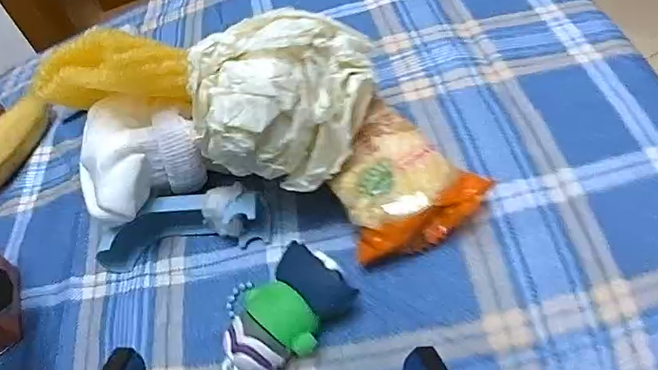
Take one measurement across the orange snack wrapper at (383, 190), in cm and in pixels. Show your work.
True span ≈ 4.1 cm
Endpoints: (345, 163), (447, 236)
Apparent span = √((447 - 345)² + (236 - 163)²) = 125 px
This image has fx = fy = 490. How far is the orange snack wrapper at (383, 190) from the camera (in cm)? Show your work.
Distance from the camera = focal length × true span / apparent span = 490 × 4.1 / 125 = 16.1 cm
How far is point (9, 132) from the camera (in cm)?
26.4
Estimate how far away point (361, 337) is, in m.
0.148
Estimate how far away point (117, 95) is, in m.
0.192
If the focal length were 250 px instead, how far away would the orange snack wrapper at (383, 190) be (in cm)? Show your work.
Distance from the camera = focal length × true span / apparent span = 250 × 4.1 / 125 = 8.2 cm
